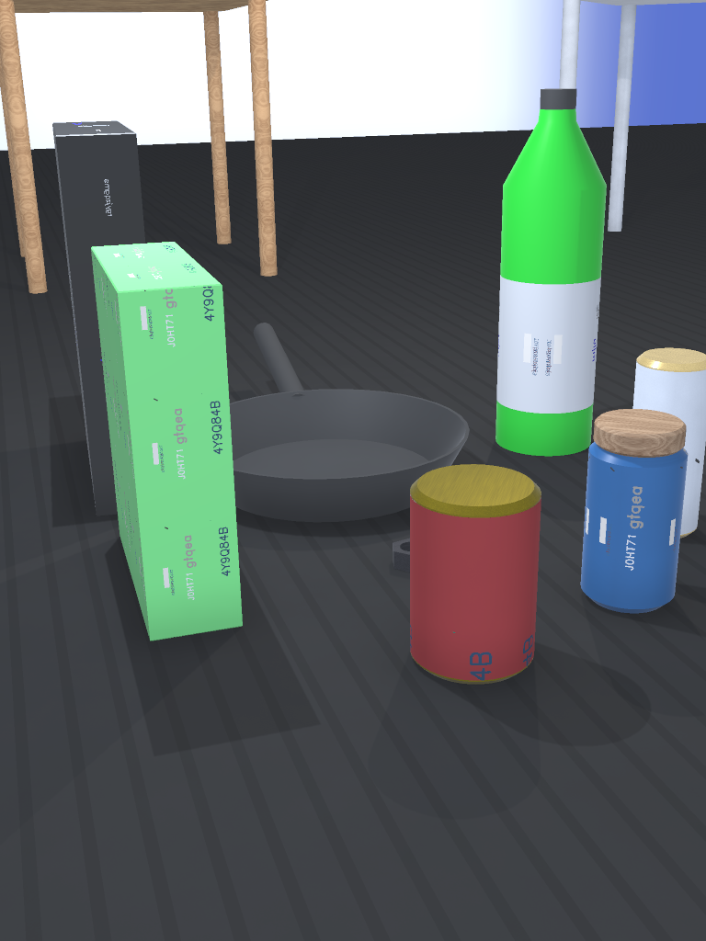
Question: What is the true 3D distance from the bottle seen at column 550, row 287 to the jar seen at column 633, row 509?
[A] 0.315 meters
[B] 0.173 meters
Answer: A

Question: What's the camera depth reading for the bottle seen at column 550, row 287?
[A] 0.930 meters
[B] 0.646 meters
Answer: A

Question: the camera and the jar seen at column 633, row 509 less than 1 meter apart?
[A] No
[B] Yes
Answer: B

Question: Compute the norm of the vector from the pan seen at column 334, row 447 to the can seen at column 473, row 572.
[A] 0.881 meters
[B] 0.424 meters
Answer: B

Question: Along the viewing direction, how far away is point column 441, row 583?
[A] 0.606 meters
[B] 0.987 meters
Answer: A

